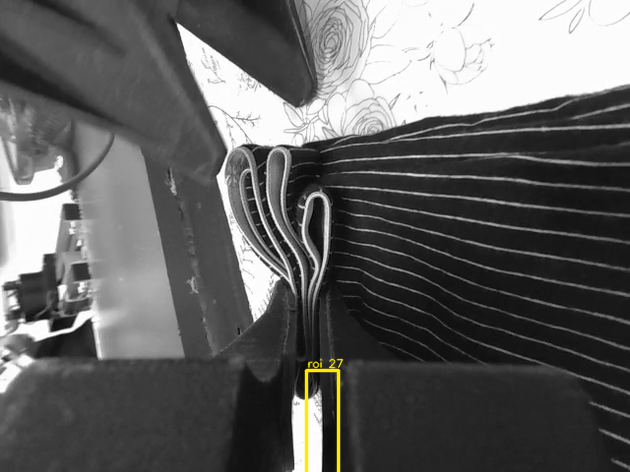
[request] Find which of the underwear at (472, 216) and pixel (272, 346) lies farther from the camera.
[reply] underwear at (472, 216)
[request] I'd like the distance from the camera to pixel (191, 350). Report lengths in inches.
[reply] 11.5
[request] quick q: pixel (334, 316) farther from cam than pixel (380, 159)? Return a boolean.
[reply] false
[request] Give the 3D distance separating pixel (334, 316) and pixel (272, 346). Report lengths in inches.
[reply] 1.0
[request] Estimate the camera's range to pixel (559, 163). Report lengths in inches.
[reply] 3.5
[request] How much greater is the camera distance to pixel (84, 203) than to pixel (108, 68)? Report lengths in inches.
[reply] 20.9
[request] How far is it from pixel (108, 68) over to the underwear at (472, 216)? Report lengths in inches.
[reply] 4.0
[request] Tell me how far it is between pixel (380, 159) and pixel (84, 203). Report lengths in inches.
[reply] 25.0
